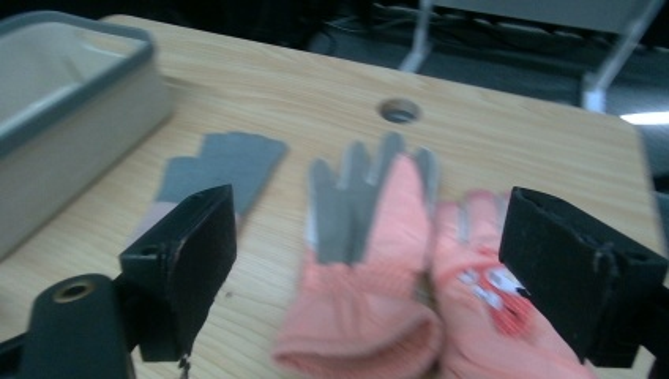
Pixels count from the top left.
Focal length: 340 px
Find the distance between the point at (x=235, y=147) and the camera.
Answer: The depth is 35.3cm.
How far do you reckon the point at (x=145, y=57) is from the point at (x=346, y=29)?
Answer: Looks like 169.7cm.
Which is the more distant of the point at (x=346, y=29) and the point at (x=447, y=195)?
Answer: My answer is the point at (x=346, y=29).
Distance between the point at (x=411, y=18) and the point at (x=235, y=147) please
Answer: Just about 184.5cm.
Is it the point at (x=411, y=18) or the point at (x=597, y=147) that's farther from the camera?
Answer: The point at (x=411, y=18) is further.
